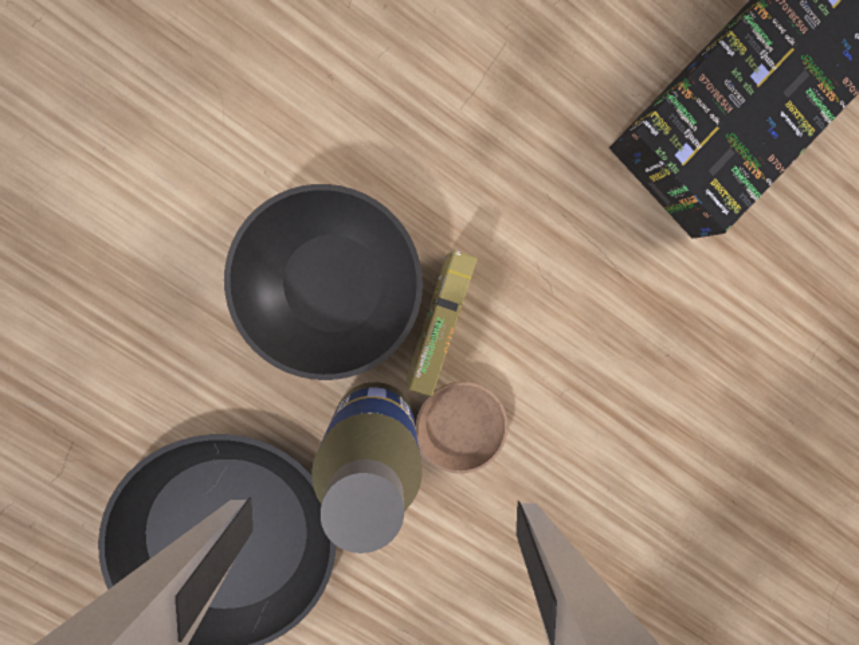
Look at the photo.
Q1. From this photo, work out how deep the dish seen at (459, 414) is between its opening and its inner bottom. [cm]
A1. 1

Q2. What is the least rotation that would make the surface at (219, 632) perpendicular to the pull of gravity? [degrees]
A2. 37

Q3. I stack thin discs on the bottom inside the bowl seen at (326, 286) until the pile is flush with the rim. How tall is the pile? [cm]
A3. 3

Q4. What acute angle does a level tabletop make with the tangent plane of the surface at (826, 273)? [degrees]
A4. 0

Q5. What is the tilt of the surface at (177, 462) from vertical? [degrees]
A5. 56

